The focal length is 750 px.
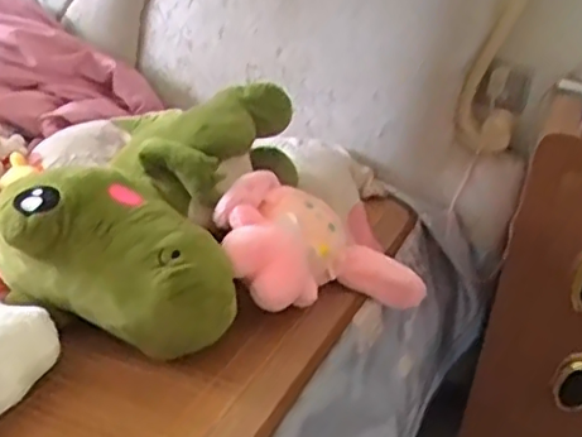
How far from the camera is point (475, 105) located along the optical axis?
1.240m

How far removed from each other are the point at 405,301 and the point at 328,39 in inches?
16.97

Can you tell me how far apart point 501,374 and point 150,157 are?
0.647 m

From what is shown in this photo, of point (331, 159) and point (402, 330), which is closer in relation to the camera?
point (402, 330)

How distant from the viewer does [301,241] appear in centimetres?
91.1

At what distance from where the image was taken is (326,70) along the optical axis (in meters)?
1.210

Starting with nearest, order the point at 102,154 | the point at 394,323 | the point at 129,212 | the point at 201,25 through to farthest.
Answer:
1. the point at 129,212
2. the point at 394,323
3. the point at 102,154
4. the point at 201,25

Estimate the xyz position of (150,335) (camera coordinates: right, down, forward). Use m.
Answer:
(-0.144, 0.120, 0.770)

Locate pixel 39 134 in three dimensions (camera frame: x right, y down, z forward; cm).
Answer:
(-44.7, -14.9, 132.9)

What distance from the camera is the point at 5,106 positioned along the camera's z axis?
4.320 ft

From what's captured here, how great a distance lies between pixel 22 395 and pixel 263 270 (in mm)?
304

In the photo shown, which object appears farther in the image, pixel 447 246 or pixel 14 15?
pixel 14 15

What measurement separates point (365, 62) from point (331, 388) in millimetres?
537

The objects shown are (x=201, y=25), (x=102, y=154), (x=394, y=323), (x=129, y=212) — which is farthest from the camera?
(x=201, y=25)

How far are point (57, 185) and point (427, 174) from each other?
770 millimetres

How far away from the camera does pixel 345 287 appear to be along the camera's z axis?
0.991 meters

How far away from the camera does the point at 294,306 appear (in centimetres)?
93.2

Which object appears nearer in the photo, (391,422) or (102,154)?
(391,422)

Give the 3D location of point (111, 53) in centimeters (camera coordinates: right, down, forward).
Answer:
(-34.3, -31.5, 142.9)

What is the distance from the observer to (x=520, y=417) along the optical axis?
4.001 ft

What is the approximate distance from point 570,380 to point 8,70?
3.527ft

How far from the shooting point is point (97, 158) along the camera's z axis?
3.865 ft

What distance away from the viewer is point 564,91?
1.221m
